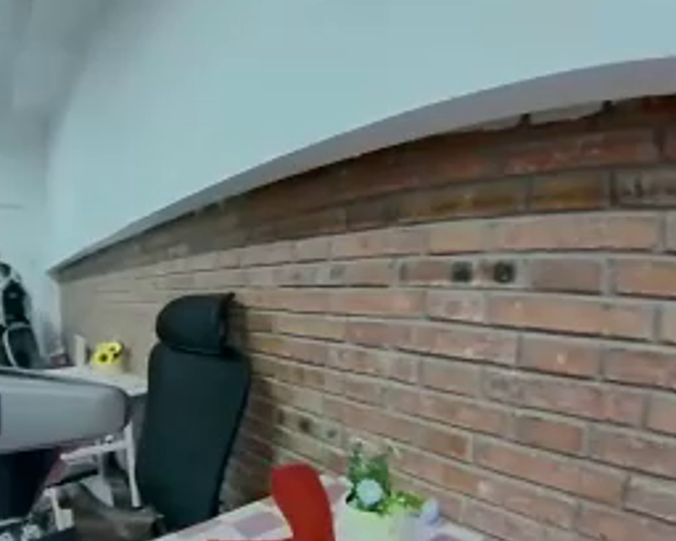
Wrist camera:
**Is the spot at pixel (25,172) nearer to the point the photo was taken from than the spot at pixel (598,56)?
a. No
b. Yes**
a. No

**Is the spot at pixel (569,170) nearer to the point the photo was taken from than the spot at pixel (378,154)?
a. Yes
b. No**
a. Yes

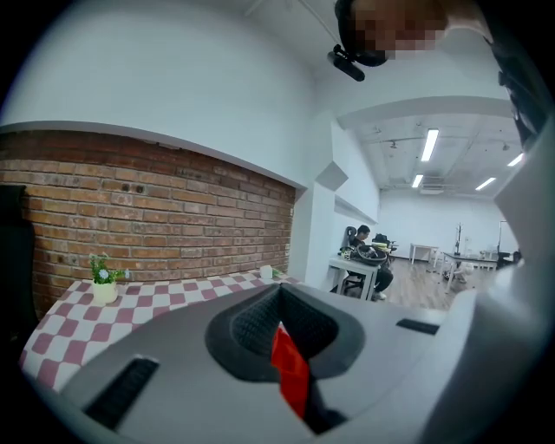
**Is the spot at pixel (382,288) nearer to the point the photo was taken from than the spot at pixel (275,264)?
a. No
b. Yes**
a. No

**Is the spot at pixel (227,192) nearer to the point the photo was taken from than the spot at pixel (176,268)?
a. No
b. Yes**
a. No

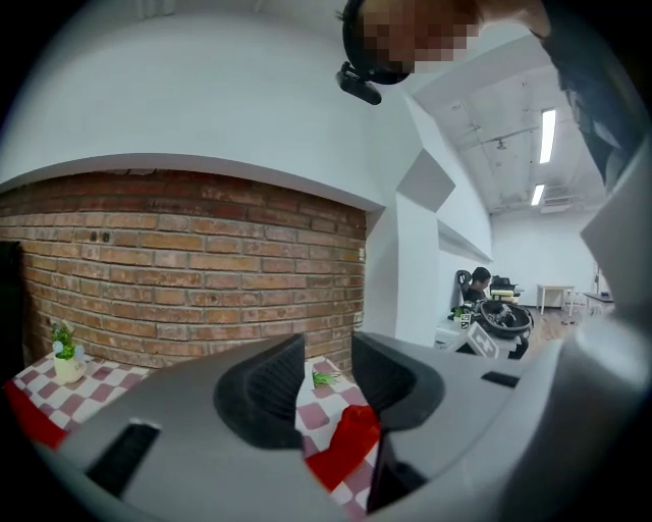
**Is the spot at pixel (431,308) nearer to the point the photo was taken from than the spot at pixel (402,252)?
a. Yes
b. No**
b. No

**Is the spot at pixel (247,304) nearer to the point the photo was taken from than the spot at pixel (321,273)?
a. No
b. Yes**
b. Yes

